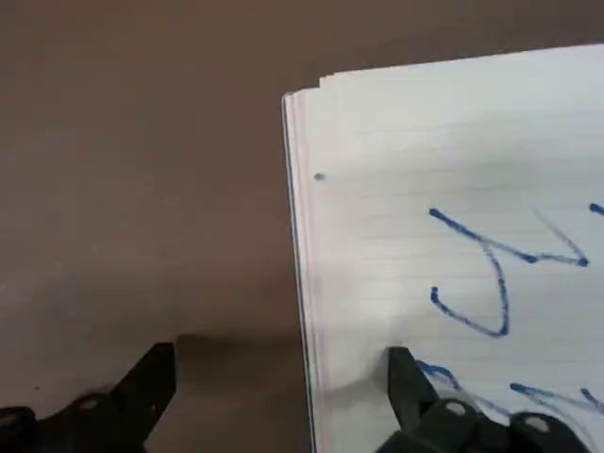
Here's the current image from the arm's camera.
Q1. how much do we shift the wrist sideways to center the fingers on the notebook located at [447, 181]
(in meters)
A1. right: 0.061

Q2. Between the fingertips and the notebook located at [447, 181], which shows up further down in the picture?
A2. the fingertips

